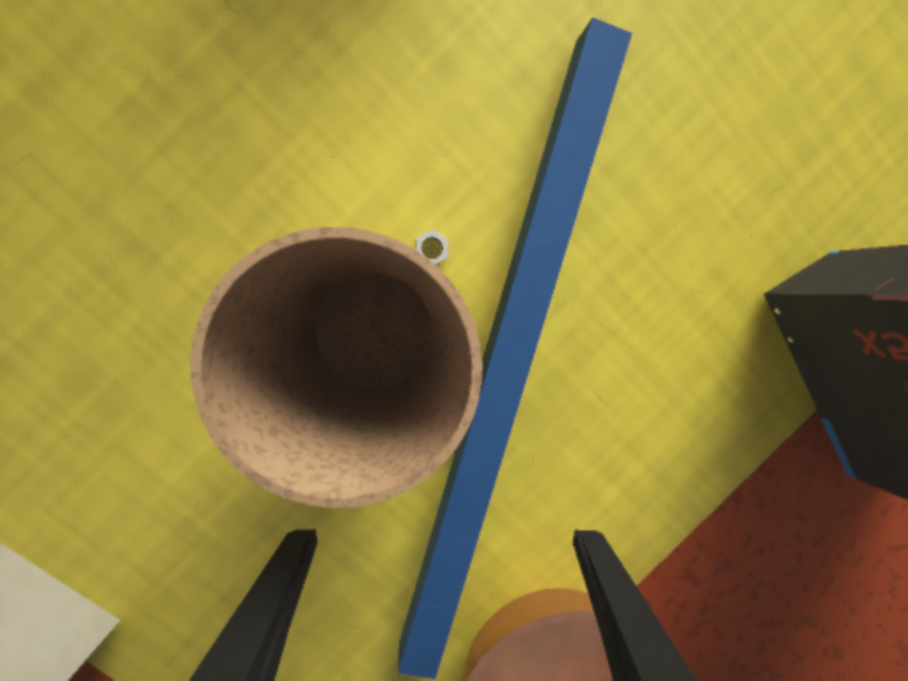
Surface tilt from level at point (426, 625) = 0 degrees
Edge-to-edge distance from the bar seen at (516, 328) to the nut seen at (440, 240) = 0.020 m
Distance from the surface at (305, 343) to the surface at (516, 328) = 0.061 m
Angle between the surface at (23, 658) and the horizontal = 90 degrees
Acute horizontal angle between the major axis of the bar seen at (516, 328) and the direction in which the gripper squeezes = 74 degrees
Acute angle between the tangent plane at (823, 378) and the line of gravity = 0 degrees
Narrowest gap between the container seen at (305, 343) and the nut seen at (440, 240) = 0.007 m
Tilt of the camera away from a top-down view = 9 degrees
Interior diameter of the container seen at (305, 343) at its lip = 0.041 m
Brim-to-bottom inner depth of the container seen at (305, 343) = 0.066 m
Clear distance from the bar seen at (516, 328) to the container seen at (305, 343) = 0.016 m
